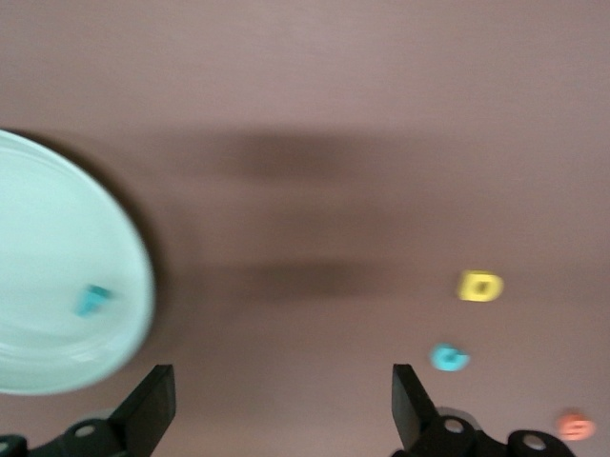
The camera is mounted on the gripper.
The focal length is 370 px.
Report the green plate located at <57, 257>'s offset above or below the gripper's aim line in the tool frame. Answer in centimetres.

Move 3.6 centimetres up.

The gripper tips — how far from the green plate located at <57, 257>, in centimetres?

19.7 centimetres away.

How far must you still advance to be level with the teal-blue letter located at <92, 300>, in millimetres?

It's 103 millimetres.

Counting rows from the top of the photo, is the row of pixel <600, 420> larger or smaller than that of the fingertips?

The row number is larger for pixel <600, 420>.

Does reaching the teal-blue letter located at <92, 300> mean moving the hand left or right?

Left.

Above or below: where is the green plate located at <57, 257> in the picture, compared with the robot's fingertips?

The green plate located at <57, 257> appears above the robot's fingertips in the picture.

